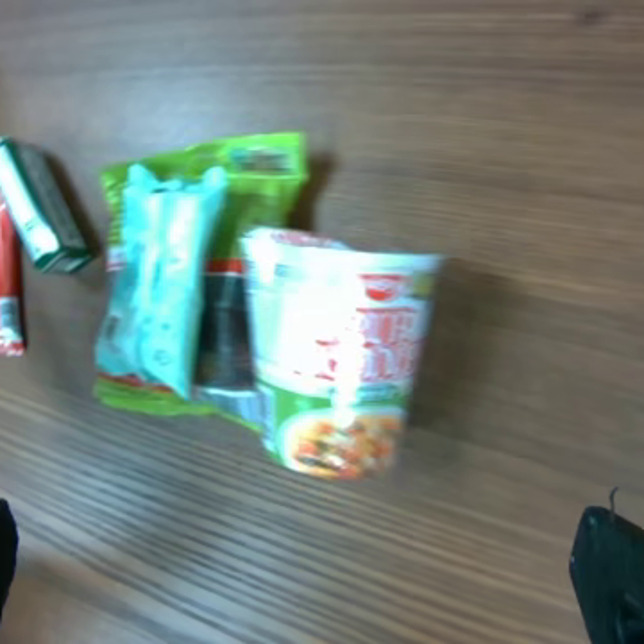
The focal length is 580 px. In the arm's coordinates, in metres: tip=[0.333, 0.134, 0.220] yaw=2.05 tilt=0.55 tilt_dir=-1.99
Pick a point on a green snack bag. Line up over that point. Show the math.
Green snack bag: pixel (260, 160)
Spot straight below the gripper: (451, 382)
Error right in the image: about -0.103 m
Error up in the image: about 0.125 m
Image right, in the arm's axes = (cos(yaw), sin(yaw)) = (cos(2.05), sin(2.05)) = (-0.461, 0.887)
Image up, in the arm's axes = (-sin(yaw), cos(yaw)) = (-0.887, -0.461)
Move = error right * image right + error up * image up = -0.103 * (-0.461, 0.887) + 0.125 * (-0.887, -0.461) = (-0.063, -0.149) m
Goal = tip + move = (0.333, 0.134) + (-0.063, -0.149) = (0.270, -0.015) m
Length of the move = sqrt((-0.063)^2 + (-0.149)^2) = 0.162 m
Lined up before moving (within 0.02 m)? 0.162 >= 0.02, so no
